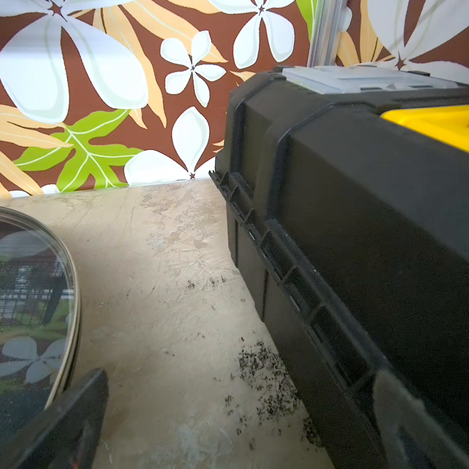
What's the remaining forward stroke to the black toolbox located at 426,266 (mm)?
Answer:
10 mm
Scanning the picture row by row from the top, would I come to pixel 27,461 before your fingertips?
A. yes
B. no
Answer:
B.
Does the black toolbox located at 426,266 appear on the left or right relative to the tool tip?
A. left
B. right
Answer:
B.
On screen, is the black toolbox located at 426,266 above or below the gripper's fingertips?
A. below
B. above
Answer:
B.
